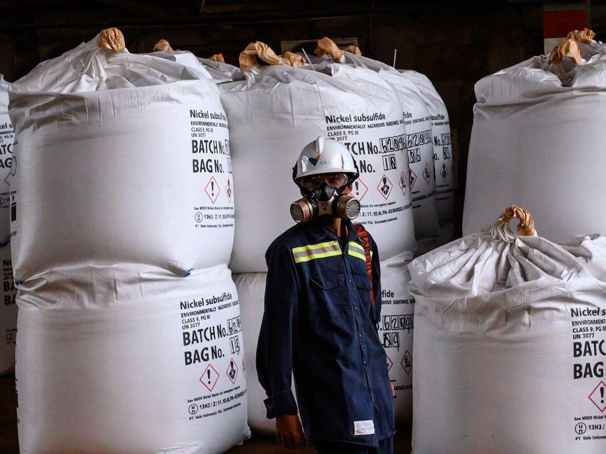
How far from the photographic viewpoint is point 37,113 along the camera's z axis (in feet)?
15.6

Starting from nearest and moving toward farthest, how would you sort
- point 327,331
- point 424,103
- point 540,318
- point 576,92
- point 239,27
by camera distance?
point 327,331 → point 540,318 → point 576,92 → point 424,103 → point 239,27

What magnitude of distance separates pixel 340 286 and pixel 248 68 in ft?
7.71

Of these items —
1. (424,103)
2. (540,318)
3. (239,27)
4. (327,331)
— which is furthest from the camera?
(239,27)

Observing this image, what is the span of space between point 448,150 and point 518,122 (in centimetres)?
109

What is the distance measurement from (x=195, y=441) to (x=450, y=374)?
1090mm

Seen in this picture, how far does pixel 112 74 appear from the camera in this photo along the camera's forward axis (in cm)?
478

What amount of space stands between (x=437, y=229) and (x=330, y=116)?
0.98m

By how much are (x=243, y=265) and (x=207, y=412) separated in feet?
2.52

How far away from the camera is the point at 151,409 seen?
456 centimetres

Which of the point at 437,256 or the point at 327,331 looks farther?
the point at 437,256

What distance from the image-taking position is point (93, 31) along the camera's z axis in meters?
11.1

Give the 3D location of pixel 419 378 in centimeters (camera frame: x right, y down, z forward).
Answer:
(42, 55, 435)

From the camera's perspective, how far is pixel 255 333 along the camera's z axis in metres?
5.15

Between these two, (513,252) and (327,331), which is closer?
(327,331)

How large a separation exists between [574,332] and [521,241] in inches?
15.7

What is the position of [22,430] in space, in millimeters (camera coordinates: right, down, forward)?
(-1098, 797, 4756)

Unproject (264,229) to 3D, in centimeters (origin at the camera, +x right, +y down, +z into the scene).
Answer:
(-16, 1, 516)

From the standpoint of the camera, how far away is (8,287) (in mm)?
6676

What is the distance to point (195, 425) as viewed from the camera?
15.3 ft

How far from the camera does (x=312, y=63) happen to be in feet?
18.3

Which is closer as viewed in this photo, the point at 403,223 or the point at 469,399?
the point at 469,399

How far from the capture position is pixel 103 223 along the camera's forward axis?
459cm
